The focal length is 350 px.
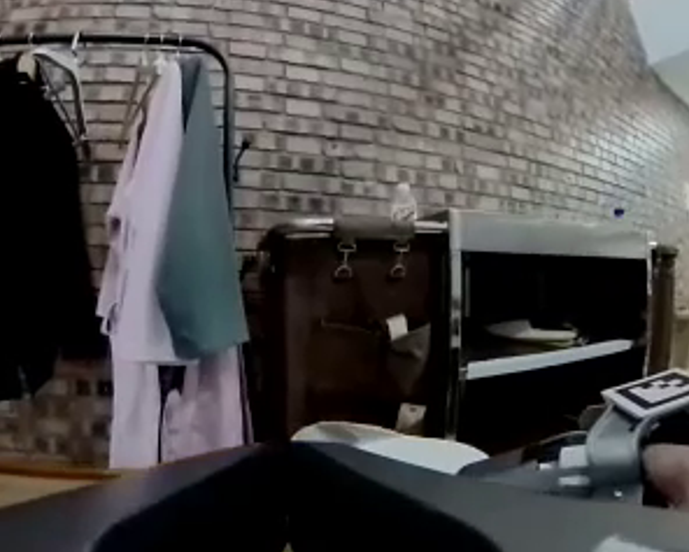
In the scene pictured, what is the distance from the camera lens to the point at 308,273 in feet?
2.031

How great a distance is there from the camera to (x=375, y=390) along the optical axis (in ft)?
2.045

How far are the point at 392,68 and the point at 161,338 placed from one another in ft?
3.838

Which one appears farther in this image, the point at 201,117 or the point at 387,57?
the point at 387,57

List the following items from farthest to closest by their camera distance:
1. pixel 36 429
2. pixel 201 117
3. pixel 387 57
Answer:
pixel 387 57, pixel 36 429, pixel 201 117

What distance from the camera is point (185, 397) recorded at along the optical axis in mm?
580

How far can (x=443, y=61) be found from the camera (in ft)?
4.087

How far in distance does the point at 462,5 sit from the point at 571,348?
1.429 metres

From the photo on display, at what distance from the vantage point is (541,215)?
56.16 inches

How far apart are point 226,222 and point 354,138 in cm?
70.9

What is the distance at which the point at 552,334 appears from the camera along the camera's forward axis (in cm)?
90.6

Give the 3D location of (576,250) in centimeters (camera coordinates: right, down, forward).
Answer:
(54.5, -5.8, 77.1)

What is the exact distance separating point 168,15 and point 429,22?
980 millimetres

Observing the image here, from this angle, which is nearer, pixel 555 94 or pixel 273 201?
pixel 273 201

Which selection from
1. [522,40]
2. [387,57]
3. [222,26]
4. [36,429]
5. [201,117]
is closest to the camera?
[201,117]

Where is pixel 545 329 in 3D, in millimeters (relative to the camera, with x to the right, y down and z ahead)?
(576, 151, 953)

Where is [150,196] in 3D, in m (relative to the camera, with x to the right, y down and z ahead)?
(-0.286, -0.120, 0.465)

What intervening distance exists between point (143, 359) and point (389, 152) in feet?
3.229

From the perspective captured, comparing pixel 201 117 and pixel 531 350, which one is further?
pixel 531 350

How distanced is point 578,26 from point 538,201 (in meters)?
1.305

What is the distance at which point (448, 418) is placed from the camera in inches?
25.63

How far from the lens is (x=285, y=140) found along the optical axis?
3.303 ft

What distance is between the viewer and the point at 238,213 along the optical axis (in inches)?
37.64
